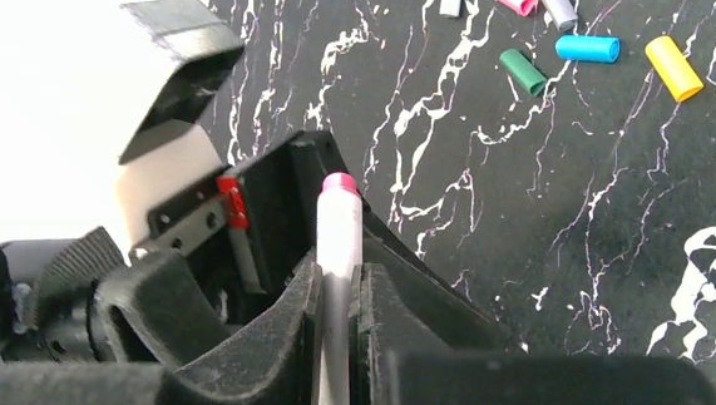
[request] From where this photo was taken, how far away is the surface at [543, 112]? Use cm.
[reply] approx. 31.3 centimetres
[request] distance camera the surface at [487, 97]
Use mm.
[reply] approx. 342 millimetres
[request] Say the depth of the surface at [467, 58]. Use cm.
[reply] approx. 35.3 centimetres
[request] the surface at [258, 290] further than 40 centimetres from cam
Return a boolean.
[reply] false
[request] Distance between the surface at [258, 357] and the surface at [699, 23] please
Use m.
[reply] approx. 0.263 metres
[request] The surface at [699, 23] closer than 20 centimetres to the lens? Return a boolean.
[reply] false
